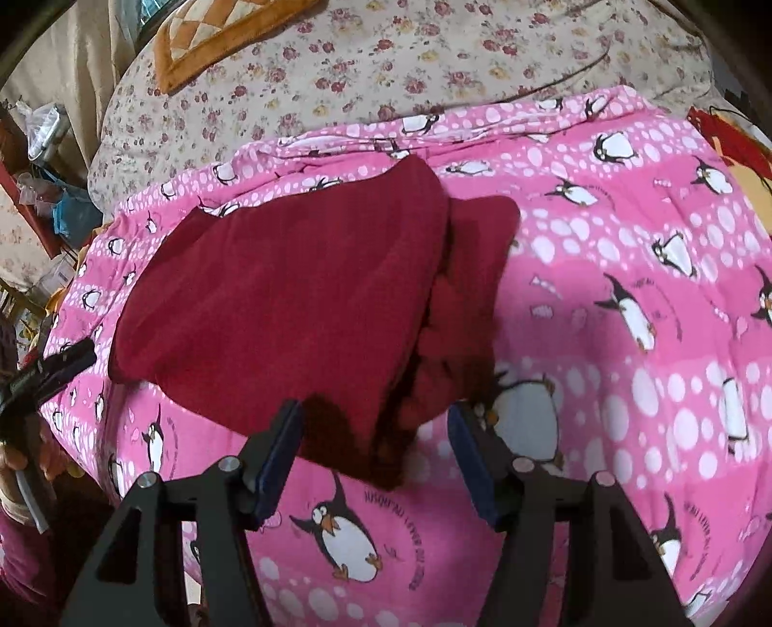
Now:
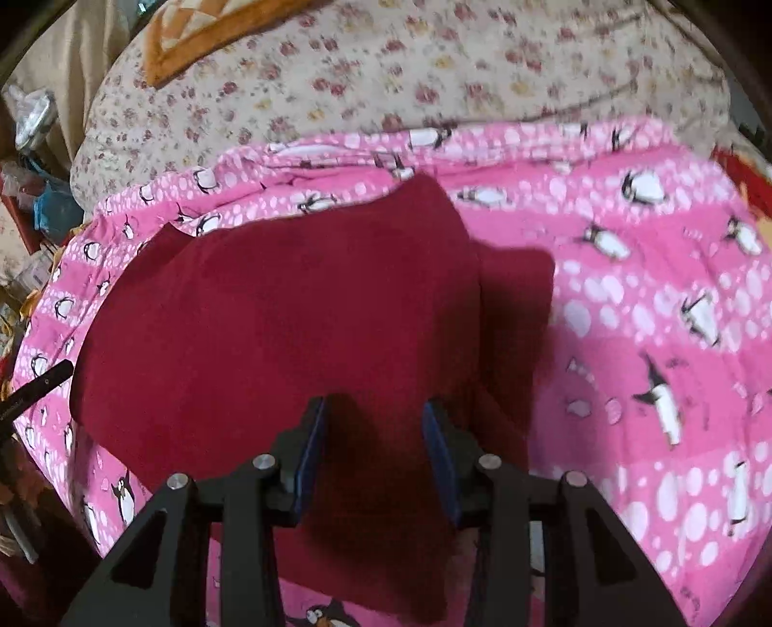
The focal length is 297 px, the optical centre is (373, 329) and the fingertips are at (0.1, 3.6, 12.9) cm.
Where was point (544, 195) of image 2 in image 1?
[523, 163]
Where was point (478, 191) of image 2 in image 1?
[464, 164]
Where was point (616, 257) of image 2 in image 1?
[584, 204]
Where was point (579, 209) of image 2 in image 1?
[554, 171]
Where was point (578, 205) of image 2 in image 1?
[553, 168]
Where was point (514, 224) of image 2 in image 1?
[492, 186]
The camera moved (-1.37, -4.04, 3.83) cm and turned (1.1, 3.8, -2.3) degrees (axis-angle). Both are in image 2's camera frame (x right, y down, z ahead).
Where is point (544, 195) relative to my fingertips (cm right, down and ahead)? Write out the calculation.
In image 1: (523, 163)
Lens distortion: large, but it has little effect on this depth
Corrected for the turn = (523, 163) rotated by (-1.1, -3.8, 2.3) degrees = (504, 181)
Disparity in x = 504 − 544 = -40 px
Pixels from centre = 504 − 373 = 131 px
Depth = (focal length × move right − pixels from centre × move ahead) ÷ disparity = (297 × (-1.37) − 131 × 3.83) ÷ (-40) = (-406.89 − 501.73) ÷ (-40) = -908.62 ÷ (-40) = 22.7 cm
Right of the camera ≈ 16.4 cm
Down from the camera ≈ -12.9 cm
From the fingertips = (right, down, depth) − fingertips = (16.4, -12.9, 22.7) − (0.1, 3.6, 12.9) = (16.3, -16.5, 9.8) cm
Between the fingers? no
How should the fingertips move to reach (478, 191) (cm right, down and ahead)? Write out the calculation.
In image 1: (464, 164)
Lens distortion: too large to triangulate
Depth by eye ≈ 26.4 cm
Right of the camera ≈ 10.7 cm
Down from the camera ≈ -14.1 cm
From the fingertips = (right, down, depth) − fingertips = (10.7, -14.1, 26.4) − (0.1, 3.6, 12.9) = (10.6, -17.7, 13.5) cm
Between the fingers? no
